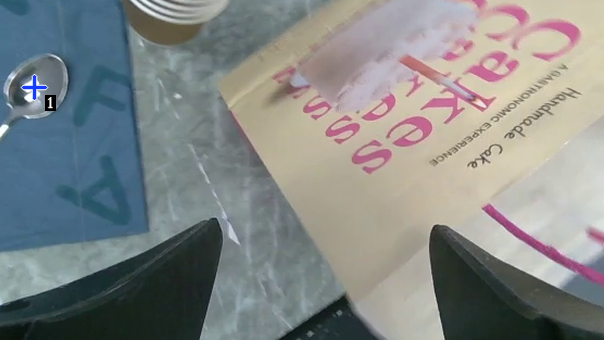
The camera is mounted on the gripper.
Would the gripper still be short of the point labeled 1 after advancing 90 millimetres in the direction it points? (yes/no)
yes
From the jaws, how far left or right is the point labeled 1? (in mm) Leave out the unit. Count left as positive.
+239
